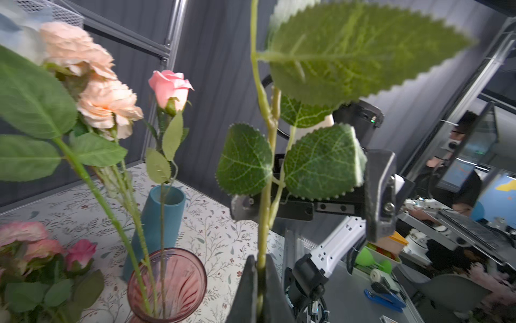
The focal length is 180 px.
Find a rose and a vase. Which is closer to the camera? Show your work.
Rose: at (169, 84), depth ≈ 25.2 cm
Vase: at (174, 199), depth ≈ 41.1 cm
Depths: 25.2 < 41.1
Closer to the camera: rose
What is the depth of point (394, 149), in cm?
66.2
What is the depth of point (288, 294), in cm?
50.6
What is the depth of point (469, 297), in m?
1.103
